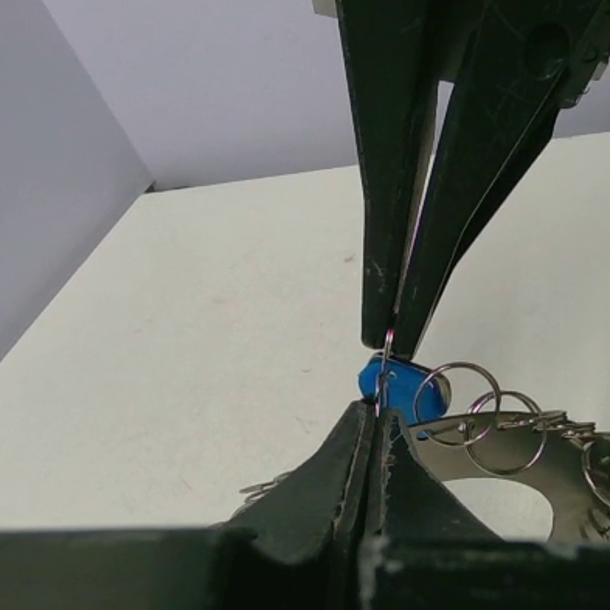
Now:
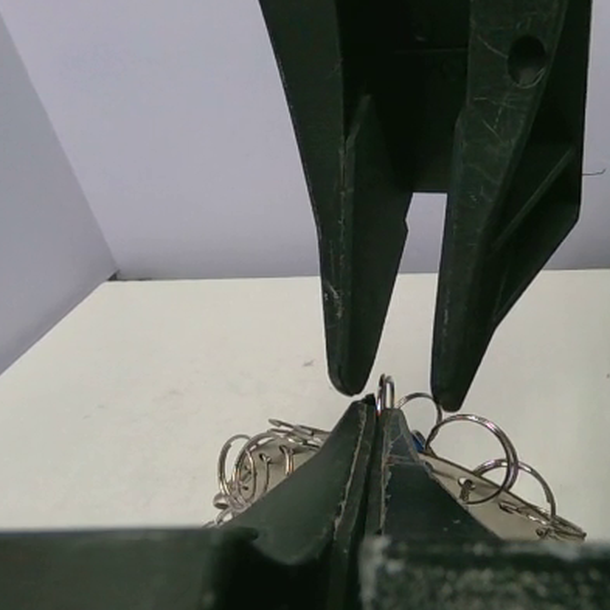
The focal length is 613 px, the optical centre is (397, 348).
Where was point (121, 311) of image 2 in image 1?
[160, 223]
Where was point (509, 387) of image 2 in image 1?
[564, 266]
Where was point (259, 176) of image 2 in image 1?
[281, 61]
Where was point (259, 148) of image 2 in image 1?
[276, 28]
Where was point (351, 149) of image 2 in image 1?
moved
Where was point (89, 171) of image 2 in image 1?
[107, 78]
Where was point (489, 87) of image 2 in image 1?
moved
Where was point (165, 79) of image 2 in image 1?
out of view
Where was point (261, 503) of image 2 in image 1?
on the gripper
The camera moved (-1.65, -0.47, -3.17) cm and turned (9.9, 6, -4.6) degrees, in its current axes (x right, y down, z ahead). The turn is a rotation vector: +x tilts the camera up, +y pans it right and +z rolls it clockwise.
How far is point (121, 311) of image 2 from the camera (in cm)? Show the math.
Match in image 1: (160, 223)
Lens distortion: small
With the camera's turn undone = (160, 223) rotated by (-9.9, -6, 4.6) degrees = (96, 306)
Disparity in x = 96 - 121 = -25 px
Pixels from centre = 96 - 397 = -301 px
Depth = (focal length · move right - pixels from centre · move ahead) / disparity = (613 · (-1.65) - (-301) · (-3.17)) / (-25) = (-1011.45 - 954.17) / (-25) = -1965.62 / (-25) = 78.6 cm
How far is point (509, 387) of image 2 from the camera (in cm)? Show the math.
Match in image 1: (564, 266)
Lens distortion: small
With the camera's turn undone = (564, 266) rotated by (-9.9, -6, 4.6) degrees = (497, 384)
Disparity in x = 497 - 509 = -12 px
Pixels from centre = 497 - 397 = 100 px
Depth = (focal length · move right - pixels from centre · move ahead) / disparity = (613 · (-1.65) - 100 · (-3.17)) / (-12) = (-1011.45 - (-317)) / (-12) = -694.45 / (-12) = 57.9 cm
